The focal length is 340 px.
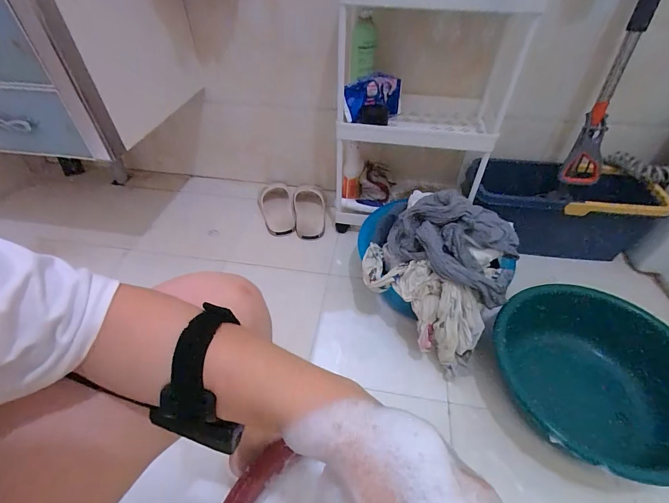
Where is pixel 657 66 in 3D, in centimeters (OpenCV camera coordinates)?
(69.1, -39.6, 74.7)

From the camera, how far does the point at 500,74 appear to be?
823 mm

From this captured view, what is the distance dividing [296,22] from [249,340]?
722mm

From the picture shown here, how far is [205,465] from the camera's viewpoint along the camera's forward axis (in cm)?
61.8

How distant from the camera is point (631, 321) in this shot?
0.65 metres

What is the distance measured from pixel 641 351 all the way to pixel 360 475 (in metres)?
0.69

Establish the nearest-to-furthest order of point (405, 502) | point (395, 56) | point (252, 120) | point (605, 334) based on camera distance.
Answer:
point (405, 502) → point (605, 334) → point (395, 56) → point (252, 120)

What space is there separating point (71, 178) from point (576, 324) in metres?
1.58

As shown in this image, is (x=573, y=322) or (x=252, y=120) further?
(x=252, y=120)

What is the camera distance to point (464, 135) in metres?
0.81

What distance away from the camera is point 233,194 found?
4.209 feet

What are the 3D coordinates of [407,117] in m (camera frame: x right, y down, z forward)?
(0.200, -0.367, 0.947)

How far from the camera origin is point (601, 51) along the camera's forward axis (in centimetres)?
87.3

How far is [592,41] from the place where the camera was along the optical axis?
2.864ft

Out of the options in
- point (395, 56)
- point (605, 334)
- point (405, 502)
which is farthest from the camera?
point (395, 56)

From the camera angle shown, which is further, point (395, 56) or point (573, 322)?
point (395, 56)

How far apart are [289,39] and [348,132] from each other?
9.43 inches

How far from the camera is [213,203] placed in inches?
50.73

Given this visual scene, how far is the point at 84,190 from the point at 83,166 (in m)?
0.10

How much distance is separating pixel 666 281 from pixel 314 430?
3.638 ft

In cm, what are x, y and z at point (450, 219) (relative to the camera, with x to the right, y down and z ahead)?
(22.4, -6.2, 67.1)

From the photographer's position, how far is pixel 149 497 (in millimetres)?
592
